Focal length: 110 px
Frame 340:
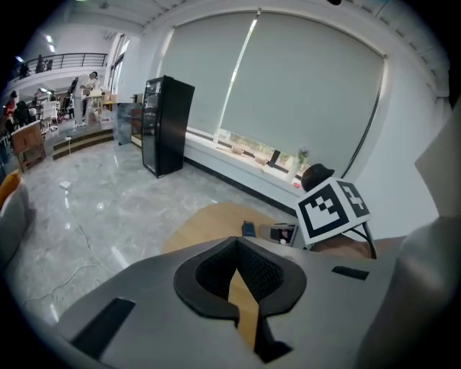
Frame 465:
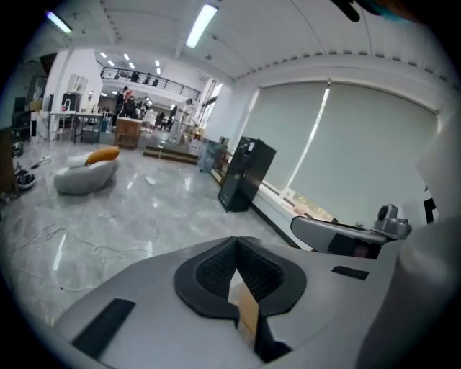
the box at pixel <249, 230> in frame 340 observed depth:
37.3 cm
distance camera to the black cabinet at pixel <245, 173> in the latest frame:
134.3 cm
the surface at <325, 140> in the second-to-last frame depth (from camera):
95.2 cm
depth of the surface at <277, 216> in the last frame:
150.2 cm
